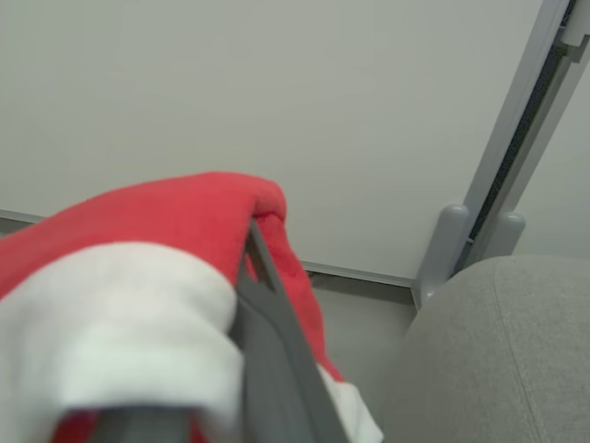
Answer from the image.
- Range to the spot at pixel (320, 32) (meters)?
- The depth is 0.558 meters.
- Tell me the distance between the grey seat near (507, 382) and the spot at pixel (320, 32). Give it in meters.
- approx 0.441 meters
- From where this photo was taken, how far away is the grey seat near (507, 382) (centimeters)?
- Somewhere near 33.1 centimeters.
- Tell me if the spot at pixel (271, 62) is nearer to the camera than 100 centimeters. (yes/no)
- yes
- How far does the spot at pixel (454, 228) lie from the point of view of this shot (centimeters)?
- About 71.5 centimeters from the camera.
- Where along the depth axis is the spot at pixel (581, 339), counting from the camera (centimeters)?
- Close to 34.2 centimeters.
